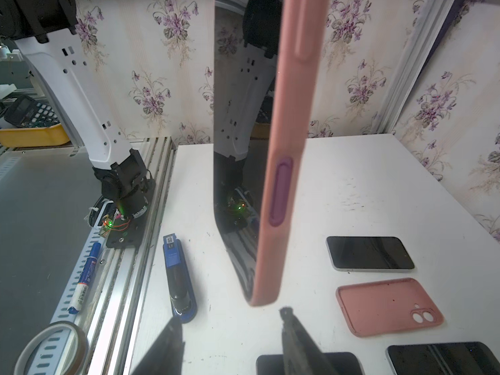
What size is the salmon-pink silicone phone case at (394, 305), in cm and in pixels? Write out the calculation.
Real size ≈ 15.5 cm
Endpoints: (343, 313), (431, 300)
Size in pixels = √((431 - 343)² + (313 - 300)²) = 89 px
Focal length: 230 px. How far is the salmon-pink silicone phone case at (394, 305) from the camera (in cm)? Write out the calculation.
Depth = focal length × real size / size in pixels = 230 × 15.5 / 89 = 40.1 cm
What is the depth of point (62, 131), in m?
0.72
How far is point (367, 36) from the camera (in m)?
0.61
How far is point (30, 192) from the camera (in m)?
0.60
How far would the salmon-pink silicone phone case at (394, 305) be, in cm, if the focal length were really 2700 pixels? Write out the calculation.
Depth = focal length × real size / size in pixels = 2700 × 15.5 / 89 = 470.2 cm
